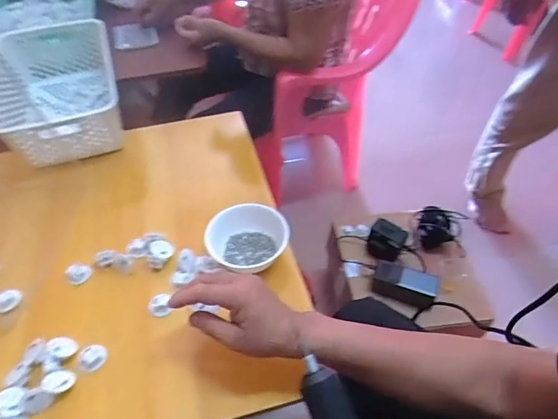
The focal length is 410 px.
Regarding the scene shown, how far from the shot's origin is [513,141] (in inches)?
42.06

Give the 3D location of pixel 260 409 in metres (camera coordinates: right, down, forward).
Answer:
(-0.021, 0.228, 0.470)

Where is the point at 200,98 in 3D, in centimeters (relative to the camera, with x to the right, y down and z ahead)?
(-25.2, -35.5, 132.3)

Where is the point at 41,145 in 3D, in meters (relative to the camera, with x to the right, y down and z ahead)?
(-0.407, -0.110, 0.709)

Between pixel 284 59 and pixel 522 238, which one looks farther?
pixel 522 238

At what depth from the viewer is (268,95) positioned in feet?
3.83

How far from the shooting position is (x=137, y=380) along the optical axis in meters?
0.51

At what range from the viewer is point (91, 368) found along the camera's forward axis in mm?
505

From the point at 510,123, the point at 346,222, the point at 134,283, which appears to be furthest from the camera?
the point at 510,123

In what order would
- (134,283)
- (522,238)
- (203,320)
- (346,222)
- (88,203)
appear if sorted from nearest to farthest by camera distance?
(203,320) → (134,283) → (88,203) → (346,222) → (522,238)

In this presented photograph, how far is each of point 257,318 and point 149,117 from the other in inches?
46.91

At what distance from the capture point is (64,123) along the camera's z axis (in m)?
0.69

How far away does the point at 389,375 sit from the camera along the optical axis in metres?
0.43

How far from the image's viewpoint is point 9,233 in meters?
0.72

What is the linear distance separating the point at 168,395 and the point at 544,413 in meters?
0.39

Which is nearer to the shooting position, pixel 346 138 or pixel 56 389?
pixel 56 389

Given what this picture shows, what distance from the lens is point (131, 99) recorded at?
54.65 inches

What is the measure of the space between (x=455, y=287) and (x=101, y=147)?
764mm

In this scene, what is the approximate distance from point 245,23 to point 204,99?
360 millimetres

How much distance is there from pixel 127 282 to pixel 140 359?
0.369 ft

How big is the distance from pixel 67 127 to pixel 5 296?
0.968ft

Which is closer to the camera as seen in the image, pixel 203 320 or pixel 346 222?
pixel 203 320

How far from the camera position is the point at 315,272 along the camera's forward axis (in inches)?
46.42
